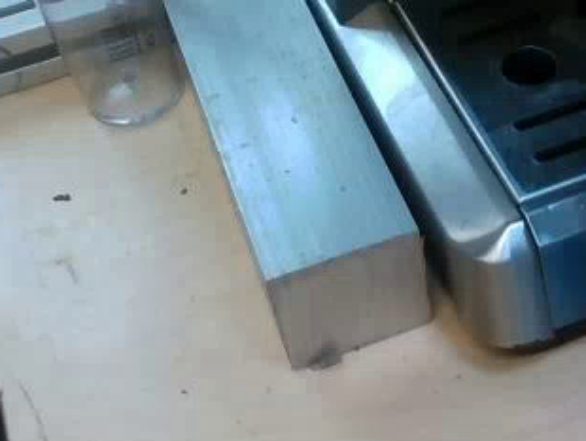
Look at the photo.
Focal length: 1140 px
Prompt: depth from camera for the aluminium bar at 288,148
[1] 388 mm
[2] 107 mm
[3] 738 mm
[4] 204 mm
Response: [1]

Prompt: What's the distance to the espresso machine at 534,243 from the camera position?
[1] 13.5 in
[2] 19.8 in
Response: [1]

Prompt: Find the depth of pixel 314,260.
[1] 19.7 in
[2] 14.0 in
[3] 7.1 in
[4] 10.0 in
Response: [2]

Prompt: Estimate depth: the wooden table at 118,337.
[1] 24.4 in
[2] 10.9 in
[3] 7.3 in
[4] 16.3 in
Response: [4]

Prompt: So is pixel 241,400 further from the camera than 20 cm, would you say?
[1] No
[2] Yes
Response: [2]

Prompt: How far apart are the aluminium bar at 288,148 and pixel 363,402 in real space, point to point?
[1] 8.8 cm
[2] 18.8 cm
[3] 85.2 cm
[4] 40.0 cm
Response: [1]

